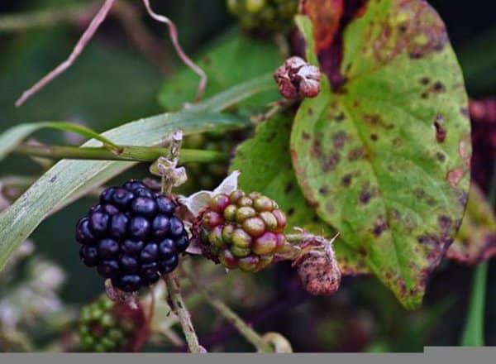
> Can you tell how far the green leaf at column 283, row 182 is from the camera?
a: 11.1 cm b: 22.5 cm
b
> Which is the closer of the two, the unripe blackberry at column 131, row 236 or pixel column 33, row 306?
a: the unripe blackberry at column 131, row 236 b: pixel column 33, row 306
a
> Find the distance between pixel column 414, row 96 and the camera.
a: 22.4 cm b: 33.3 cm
a
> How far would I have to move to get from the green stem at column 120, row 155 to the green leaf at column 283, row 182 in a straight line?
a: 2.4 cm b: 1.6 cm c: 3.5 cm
c
